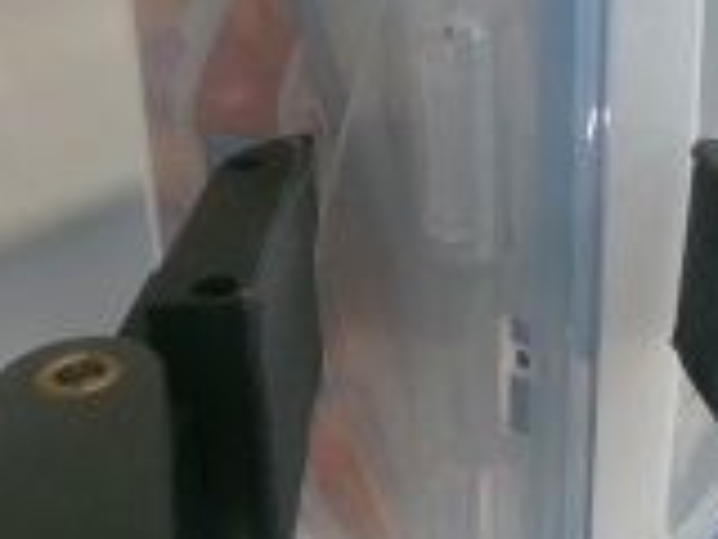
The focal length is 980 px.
Prompt: How far apart are the spot at pixel (105, 20) and the spot at pixel (531, 406) in real space, point to point? A rough figure will do. Tell me briefly.
Response: Around 13 cm, point to point.

Prompt: How far is the spot at pixel (118, 56) from the spot at pixel (74, 253)? A rough figure will do. Tell me briefly.
Response: Best guess: 4 cm.

Prompt: Measure the straight-line distance from the spot at pixel (118, 33) to the spot at pixel (289, 393). A rough figure will do. Answer in a sentence.
Response: That's roughly 12 cm.

Prompt: So how far away from us is the spot at pixel (74, 253) in this picture? A rough figure will do. Tell me briefly.
Response: Around 17 cm.

Prompt: How much further from the camera does the spot at pixel (118, 33) appear to be than the spot at pixel (540, 384)? A rough figure will do. Tell me briefly.
Response: Looks like 9 cm.

Prompt: What depth would a depth sensor at the camera report for the spot at pixel (289, 393)? A rough figure will do. Tell me briefly.
Response: Approximately 9 cm.

Prompt: Estimate how far from the lens the spot at pixel (531, 406) is. A rough figure will do. Tell me briefly.
Response: 10 cm.

Prompt: What depth does the camera see the spot at pixel (105, 20) at? A rough figure will do. Tell me briefly.
Response: Maybe 19 cm.

